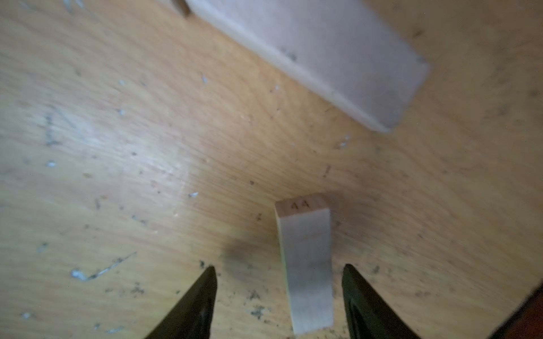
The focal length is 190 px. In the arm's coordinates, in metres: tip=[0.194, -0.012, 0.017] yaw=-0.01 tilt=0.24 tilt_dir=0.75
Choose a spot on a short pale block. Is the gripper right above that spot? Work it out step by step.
Short pale block: pixel (305, 264)
Spot straight below the gripper: (272, 260)
Gap right in the picture ≈ 0.014 m
Gap up in the picture ≈ 0.008 m (measured in the arm's xy plane; from this camera angle, the point appears below the landing spot)
Picture right, in the arm's axes = (cos(yaw), sin(yaw)) = (cos(-0.01), sin(-0.01)) = (1.000, -0.010)
Picture up, in the arm's axes = (-sin(yaw), cos(yaw)) = (0.010, 1.000)
Move = gap right × picture right + gap up × picture up = 0.014 × (1.000, -0.010) + 0.008 × (0.010, 1.000) = (0.014, 0.008) m
Target = tip + move = (0.194, -0.012) + (0.014, 0.008) = (0.208, -0.004) m
Distance to move = √(0.014² + 0.008²) = 0.016 m
Lined up (within 0.02 m)? 0.016 < 0.02, so yes
